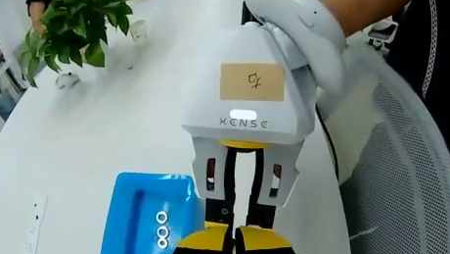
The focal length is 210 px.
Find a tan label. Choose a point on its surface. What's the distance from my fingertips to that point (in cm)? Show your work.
Where the fingertips would meet: at (238, 230), depth ≈ 11.6 cm
Tan label: at (259, 82), depth ≈ 8.1 cm
Ahead = object depth − fingertip depth = 8.1 − 11.6 = -3.5 cm
Right of the fingertips ≈ 0.7 cm
Down from the fingertips ≈ -7.9 cm
Total distance = √(ahead² + right² + down²) = √((-3.5)² + 0.7² + (-7.9)²) = 8.7 cm
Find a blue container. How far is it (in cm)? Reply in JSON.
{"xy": [155, 210], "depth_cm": 28.8}
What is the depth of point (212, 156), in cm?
15.7
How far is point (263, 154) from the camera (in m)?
0.151
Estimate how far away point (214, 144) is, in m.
0.154
